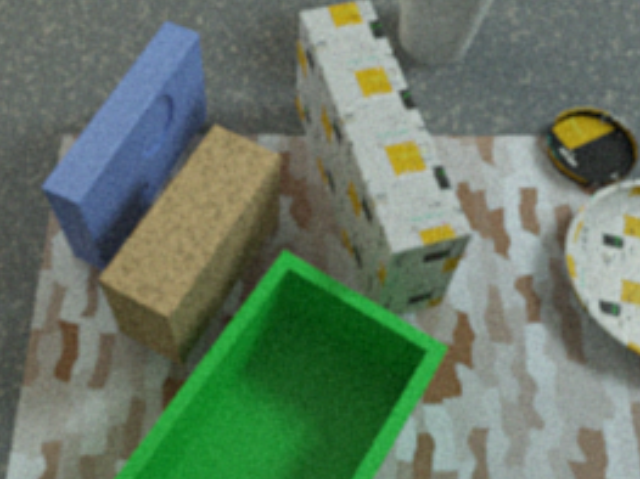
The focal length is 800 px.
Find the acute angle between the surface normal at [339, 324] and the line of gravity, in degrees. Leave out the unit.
89
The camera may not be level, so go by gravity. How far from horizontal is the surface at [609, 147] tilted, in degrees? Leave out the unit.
1
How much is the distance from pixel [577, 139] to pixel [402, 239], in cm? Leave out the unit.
23.2
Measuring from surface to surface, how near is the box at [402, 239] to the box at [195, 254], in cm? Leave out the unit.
3.9
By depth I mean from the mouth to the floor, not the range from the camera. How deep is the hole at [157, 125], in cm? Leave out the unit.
0.4
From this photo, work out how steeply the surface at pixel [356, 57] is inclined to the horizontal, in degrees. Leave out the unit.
0
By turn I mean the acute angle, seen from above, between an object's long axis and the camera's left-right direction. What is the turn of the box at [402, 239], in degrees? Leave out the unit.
73
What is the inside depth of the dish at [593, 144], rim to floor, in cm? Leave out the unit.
0.9
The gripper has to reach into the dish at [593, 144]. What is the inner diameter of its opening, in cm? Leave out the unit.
6.5
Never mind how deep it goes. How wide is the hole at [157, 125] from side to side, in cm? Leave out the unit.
4.4
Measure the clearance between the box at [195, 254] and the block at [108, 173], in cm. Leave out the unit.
3.4
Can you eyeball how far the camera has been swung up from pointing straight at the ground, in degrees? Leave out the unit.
28
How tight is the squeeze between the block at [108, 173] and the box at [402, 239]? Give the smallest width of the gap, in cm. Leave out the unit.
6.8
